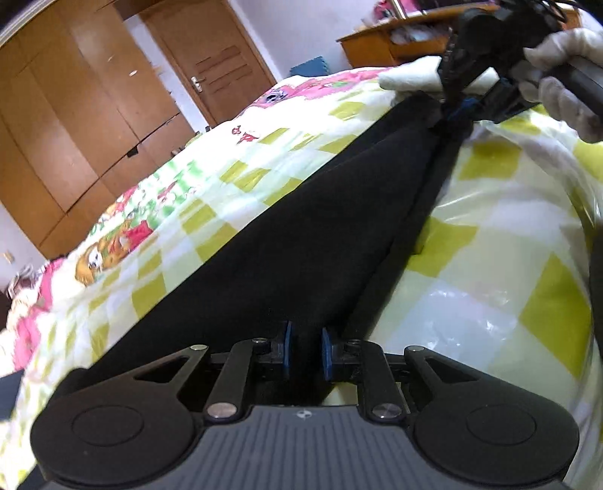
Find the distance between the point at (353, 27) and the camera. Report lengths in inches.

Around 55.3 inches

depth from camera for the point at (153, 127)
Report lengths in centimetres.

Around 171.9 centimetres

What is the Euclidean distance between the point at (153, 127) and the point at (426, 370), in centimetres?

Around 225.3 centimetres

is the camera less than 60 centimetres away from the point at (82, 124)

No

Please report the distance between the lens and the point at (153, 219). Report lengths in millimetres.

Around 541 millimetres

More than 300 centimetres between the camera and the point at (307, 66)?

No

